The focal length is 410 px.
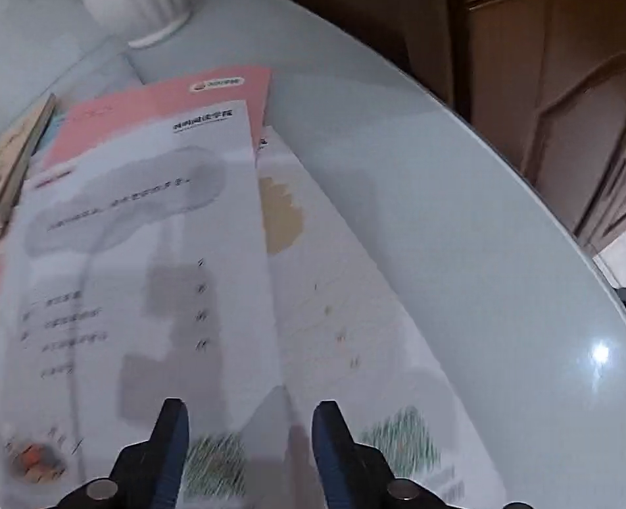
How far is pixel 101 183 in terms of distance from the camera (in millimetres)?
240

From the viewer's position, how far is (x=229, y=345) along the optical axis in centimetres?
17.4

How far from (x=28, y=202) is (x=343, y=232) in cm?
24.2

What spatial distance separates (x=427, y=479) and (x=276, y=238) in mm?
127

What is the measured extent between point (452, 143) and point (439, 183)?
28mm

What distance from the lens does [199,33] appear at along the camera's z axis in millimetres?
307

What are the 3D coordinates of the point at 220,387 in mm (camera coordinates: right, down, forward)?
(-39, 57, 165)

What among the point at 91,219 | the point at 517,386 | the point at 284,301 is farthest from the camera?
the point at 91,219

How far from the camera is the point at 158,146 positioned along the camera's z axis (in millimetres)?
243

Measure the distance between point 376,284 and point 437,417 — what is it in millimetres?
62

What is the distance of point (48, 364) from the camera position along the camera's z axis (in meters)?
0.188

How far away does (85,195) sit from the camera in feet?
0.782

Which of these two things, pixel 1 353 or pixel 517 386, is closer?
pixel 517 386

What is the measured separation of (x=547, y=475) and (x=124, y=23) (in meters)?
0.446

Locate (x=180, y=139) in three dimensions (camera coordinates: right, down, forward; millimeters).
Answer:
(-81, -75, 241)

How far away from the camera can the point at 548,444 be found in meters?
0.130

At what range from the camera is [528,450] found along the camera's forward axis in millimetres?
131

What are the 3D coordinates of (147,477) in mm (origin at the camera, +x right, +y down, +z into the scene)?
(-38, 52, 79)

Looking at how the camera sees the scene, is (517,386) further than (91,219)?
No

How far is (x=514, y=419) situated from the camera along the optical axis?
0.138 metres

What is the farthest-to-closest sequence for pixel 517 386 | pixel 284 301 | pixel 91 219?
pixel 91 219 → pixel 284 301 → pixel 517 386

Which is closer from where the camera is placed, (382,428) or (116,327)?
(382,428)
